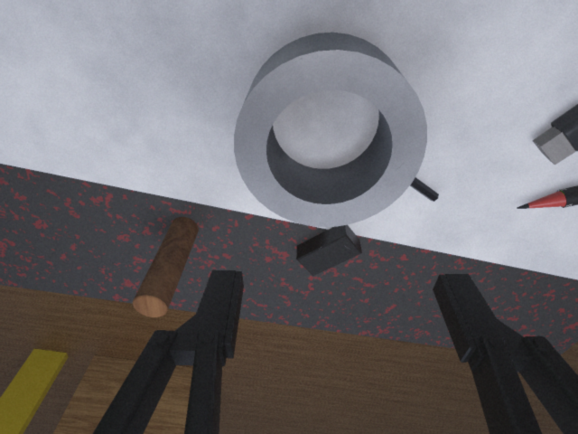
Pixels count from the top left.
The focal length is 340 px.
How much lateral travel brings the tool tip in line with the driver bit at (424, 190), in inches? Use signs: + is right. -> +3.3
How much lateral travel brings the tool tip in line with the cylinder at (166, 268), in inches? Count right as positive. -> -4.5
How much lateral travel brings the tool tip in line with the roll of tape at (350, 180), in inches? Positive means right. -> +0.9
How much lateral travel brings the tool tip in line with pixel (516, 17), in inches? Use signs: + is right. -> +4.4
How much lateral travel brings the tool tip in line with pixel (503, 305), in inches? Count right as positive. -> +8.0
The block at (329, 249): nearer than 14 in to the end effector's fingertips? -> Yes.
